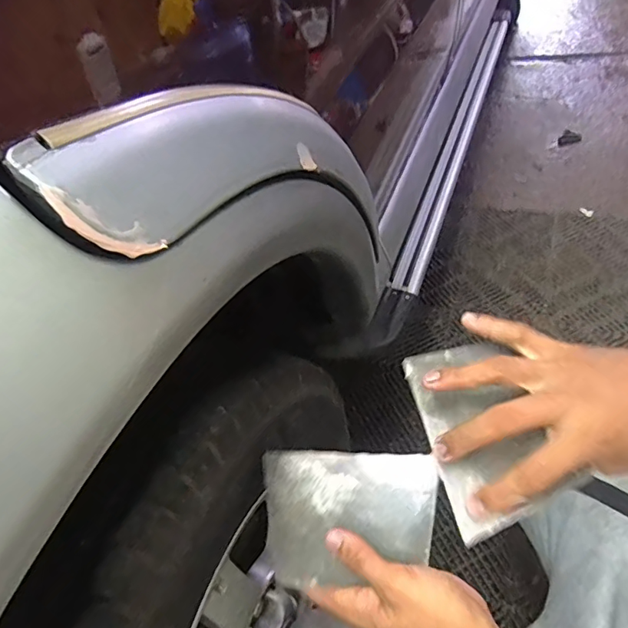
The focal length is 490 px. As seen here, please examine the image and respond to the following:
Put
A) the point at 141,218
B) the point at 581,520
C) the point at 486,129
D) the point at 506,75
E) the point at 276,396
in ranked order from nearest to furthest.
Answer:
the point at 141,218 → the point at 276,396 → the point at 581,520 → the point at 486,129 → the point at 506,75

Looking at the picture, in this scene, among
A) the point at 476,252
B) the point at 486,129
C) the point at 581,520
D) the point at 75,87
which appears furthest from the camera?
the point at 486,129

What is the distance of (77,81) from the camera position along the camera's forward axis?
149.2cm

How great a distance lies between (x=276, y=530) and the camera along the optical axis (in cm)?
40.2

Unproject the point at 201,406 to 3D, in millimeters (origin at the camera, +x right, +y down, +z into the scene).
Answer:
(-100, 82, 435)

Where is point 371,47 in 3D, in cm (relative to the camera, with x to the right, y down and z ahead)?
(23.9, -111.0, 205.1)

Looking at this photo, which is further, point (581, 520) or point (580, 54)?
point (580, 54)

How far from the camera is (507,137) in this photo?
165.2cm

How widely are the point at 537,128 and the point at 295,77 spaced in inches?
35.25

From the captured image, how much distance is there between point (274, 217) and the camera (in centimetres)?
32.7

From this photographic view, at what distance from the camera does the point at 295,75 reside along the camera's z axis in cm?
186.6

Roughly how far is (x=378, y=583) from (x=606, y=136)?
1.71m

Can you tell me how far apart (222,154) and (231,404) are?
24.2cm

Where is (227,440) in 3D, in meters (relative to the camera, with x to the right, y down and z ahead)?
(-0.075, 0.109, 0.425)

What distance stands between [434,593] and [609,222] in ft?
4.19

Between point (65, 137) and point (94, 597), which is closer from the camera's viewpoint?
point (65, 137)

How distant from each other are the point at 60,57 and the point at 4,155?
1.58 metres

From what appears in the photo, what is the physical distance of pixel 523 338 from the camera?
0.36 metres

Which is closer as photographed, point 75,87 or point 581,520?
point 581,520

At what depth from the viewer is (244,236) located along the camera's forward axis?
29.4 cm

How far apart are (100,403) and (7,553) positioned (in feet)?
0.23

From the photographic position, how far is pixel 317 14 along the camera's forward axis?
5.747 ft

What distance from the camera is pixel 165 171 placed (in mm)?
231
